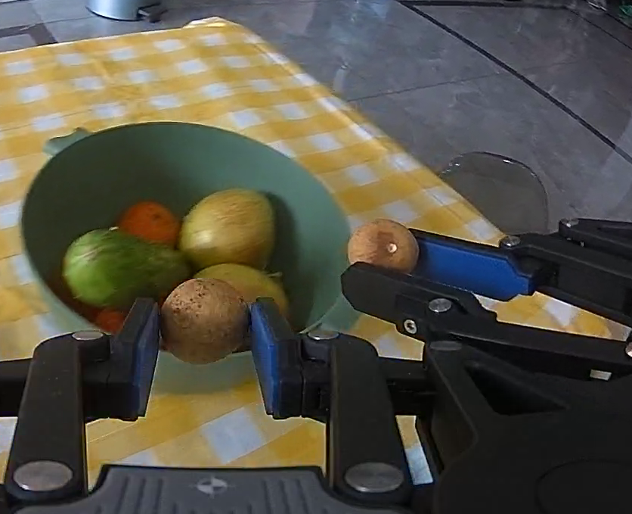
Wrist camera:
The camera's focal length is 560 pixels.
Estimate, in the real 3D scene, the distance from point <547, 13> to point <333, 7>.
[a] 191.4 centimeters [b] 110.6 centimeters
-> a
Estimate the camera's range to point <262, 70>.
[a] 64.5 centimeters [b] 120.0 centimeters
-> a
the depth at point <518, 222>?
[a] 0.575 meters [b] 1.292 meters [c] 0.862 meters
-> c
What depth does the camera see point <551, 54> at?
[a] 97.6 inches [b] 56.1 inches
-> a
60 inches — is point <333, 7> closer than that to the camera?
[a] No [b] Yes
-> a
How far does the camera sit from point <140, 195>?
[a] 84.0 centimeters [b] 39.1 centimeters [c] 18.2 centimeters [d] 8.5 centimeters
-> b
